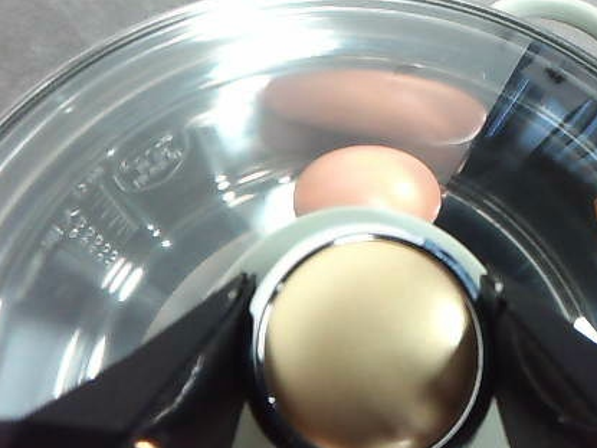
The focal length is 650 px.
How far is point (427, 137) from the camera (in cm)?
24.0
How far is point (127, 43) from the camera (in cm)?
20.3
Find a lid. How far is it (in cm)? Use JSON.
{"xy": [114, 190], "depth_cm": 21.1}
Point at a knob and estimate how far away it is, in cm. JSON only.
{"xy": [368, 356], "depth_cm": 10.6}
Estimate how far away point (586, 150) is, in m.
0.216
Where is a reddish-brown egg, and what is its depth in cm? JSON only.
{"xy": [368, 180], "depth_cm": 21.2}
